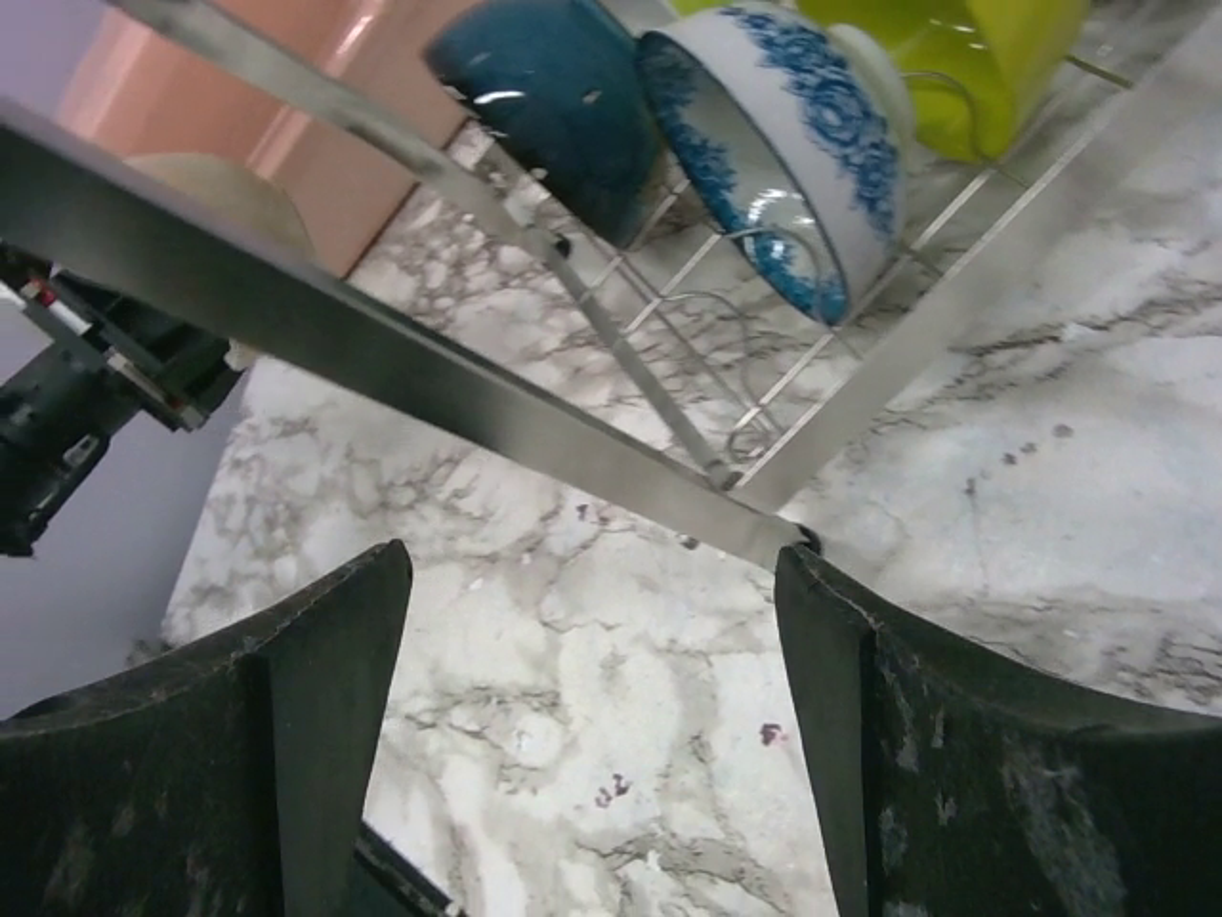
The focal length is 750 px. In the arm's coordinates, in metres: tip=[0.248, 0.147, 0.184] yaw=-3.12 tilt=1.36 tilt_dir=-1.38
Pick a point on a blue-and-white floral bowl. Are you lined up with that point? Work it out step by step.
Blue-and-white floral bowl: at (783, 115)
Going straight down, the gripper lands at: (907, 668)
Offset right in the picture: about 0.040 m, after correcting for the viewing angle (in raw pixels, the point is left of the landing spot)
Offset up in the picture: about 0.128 m
Picture right, in the arm's axes = (cos(yaw), sin(yaw)) = (cos(-3.12), sin(-3.12)) = (-1.000, -0.022)
Picture up, in the arm's axes = (-sin(yaw), cos(yaw)) = (0.022, -1.000)
Move = offset right * picture right + offset up * picture up = 0.040 * (-1.000, -0.022) + 0.128 * (0.022, -1.000) = (-0.037, -0.129) m
New position = tip + move = (0.248, 0.147) + (-0.037, -0.129) = (0.211, 0.018) m
Distance to move = sqrt((-0.037)^2 + (-0.129)^2) = 0.134 m
Lined up (within 0.02 m)? 0.134 >= 0.02, so no
